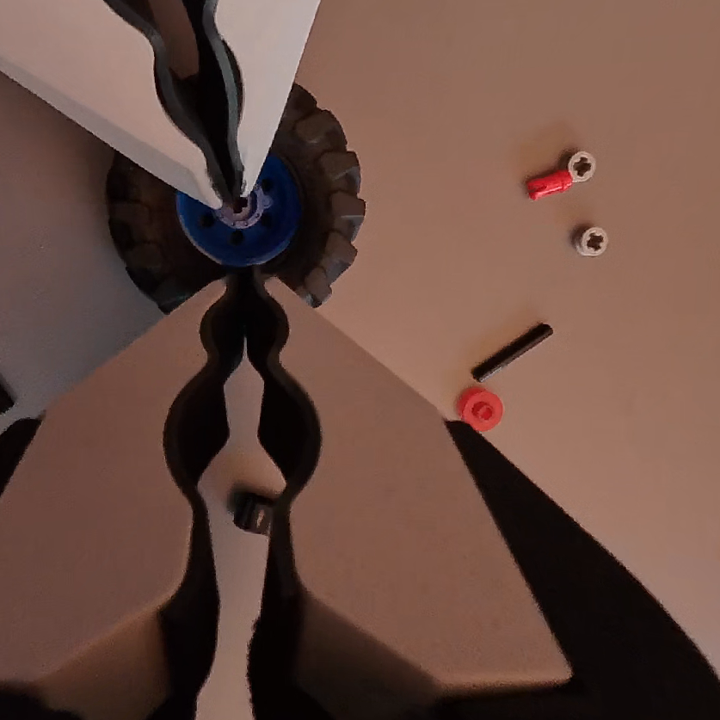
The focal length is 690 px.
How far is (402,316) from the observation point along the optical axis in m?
0.186

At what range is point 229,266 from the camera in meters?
0.152

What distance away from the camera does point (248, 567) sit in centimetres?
18.4

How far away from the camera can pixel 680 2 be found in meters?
0.193

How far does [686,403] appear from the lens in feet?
0.715

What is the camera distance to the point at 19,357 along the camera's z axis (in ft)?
0.510

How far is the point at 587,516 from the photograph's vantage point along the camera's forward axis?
0.215 metres

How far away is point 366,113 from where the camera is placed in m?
0.173
